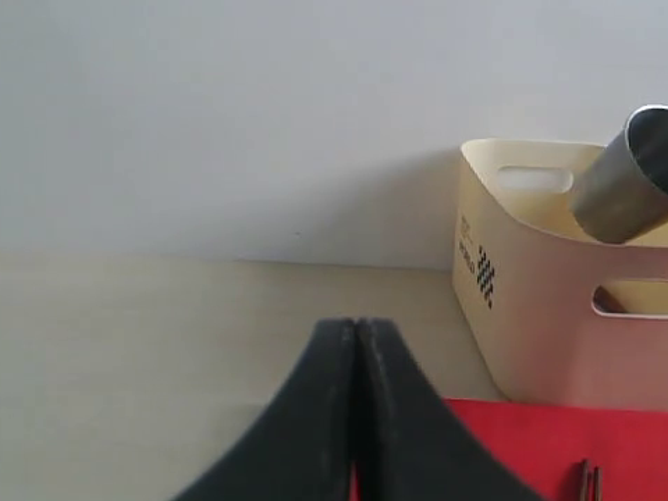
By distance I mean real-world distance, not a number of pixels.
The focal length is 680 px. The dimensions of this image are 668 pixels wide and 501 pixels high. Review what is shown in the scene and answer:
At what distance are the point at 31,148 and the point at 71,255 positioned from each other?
0.371 feet

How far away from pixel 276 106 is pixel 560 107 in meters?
0.26

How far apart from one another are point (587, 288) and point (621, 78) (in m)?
0.27

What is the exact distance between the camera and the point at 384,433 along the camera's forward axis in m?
0.08

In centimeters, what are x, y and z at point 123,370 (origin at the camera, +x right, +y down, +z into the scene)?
(-15.6, 8.8, 52.6)

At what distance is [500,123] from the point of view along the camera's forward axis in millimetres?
627

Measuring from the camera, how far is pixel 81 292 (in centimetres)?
62.8

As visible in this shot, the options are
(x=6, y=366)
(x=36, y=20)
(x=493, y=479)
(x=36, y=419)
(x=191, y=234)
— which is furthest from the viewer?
(x=191, y=234)

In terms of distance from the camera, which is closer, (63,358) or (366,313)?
(63,358)

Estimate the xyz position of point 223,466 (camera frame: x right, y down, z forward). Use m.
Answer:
(-0.012, 0.022, 0.075)

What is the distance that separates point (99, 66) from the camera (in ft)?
1.99

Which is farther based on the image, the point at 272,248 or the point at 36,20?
the point at 272,248

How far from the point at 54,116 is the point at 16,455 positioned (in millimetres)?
315

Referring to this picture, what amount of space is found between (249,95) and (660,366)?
39.8 cm

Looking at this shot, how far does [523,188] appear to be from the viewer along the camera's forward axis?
0.66 metres

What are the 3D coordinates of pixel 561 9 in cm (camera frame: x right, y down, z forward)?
(19.8, -20.9, 57.6)

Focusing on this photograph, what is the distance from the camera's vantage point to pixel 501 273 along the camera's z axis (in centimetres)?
49.5

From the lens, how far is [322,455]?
0.254 ft

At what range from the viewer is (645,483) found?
431mm

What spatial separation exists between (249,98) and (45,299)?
250 mm

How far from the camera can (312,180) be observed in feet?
2.15

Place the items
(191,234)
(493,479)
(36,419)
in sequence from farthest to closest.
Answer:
(191,234) > (36,419) > (493,479)

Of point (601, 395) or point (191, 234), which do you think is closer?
point (601, 395)
